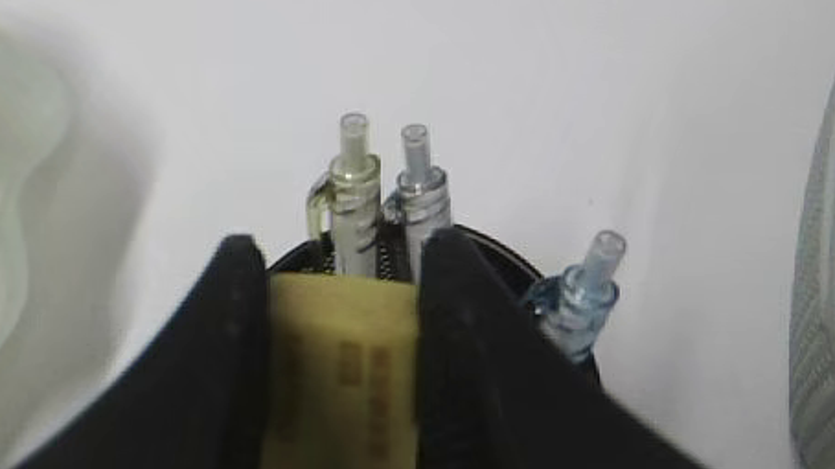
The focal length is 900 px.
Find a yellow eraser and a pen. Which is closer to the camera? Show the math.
Yellow eraser: pixel (341, 433), depth ≈ 10.7 cm
Pen: pixel (344, 190), depth ≈ 17.8 cm
Compare the depths: 10.7 < 17.8
Closer: yellow eraser
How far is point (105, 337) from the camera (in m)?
0.281
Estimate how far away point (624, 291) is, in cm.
27.1
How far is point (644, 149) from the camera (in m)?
0.293
